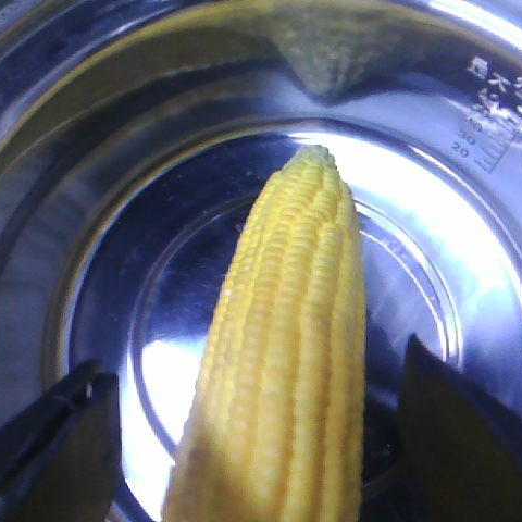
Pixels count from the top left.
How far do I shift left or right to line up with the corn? right: 0.2 centimetres
